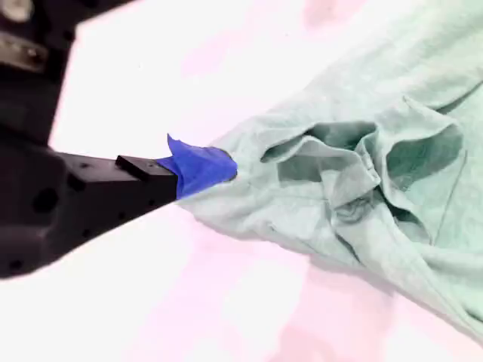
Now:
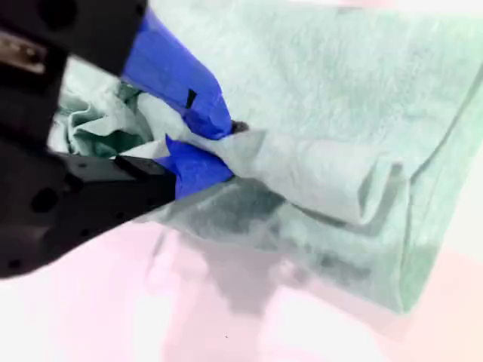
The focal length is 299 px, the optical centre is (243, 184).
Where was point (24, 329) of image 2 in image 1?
out of view
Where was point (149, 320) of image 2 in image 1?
out of view
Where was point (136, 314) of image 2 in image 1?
out of view
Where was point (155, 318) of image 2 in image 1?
out of view
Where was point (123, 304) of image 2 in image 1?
out of view
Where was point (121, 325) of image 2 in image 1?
out of view
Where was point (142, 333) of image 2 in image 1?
out of view
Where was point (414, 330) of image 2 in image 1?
out of view
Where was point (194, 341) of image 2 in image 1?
out of view
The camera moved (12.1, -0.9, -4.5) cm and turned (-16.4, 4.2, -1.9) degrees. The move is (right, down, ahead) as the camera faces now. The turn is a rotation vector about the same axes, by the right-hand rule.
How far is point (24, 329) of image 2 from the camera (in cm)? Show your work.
Match in image 1: out of view, so can't triangulate
Estimated depth ~ 23.4 cm
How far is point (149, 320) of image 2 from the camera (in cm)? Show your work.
Match in image 1: out of view, so can't triangulate
Estimated depth ~ 14.4 cm
